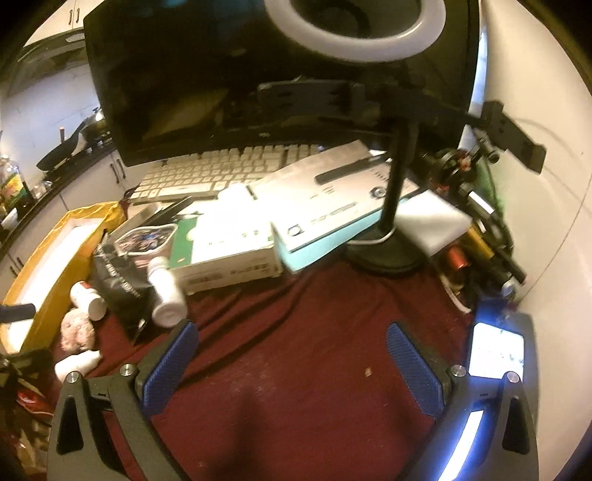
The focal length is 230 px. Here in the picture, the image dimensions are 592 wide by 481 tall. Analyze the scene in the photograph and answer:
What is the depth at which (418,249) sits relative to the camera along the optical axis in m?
0.214

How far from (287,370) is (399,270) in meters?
0.144

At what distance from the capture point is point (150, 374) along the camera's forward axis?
2.47 inches

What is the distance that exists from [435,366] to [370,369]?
4.07 inches

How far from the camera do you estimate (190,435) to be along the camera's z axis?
12.0 cm

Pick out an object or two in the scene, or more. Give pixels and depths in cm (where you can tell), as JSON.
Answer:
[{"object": "ring light", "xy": [355, 33]}, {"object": "dark monitor", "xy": [222, 73], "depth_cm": 27.5}, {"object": "lit phone", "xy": [495, 355]}]

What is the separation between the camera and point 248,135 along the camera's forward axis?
368 mm

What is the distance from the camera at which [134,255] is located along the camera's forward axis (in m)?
0.216

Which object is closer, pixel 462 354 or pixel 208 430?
pixel 208 430

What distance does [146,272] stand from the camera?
22.2 centimetres

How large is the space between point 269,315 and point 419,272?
0.162 meters

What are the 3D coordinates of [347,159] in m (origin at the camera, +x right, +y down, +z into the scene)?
(0.085, -0.145, 0.315)

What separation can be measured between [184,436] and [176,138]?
0.473 meters

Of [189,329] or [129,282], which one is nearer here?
[189,329]

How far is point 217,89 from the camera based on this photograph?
0.977 ft

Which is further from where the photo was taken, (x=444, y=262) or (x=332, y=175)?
(x=332, y=175)

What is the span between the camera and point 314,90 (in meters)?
0.130

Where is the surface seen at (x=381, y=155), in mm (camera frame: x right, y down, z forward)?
(143, -159, 320)
